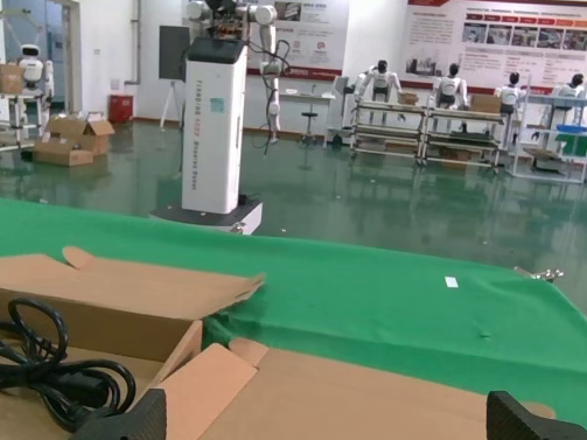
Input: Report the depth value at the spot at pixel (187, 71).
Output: ~241.2 centimeters
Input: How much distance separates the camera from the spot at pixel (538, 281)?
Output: ~71.1 centimeters
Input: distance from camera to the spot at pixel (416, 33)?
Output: ~636.6 centimeters
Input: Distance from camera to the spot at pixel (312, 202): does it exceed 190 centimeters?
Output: Yes
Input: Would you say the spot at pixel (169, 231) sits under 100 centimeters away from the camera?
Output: Yes
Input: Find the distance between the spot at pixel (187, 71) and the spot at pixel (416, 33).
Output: ~492.5 centimeters
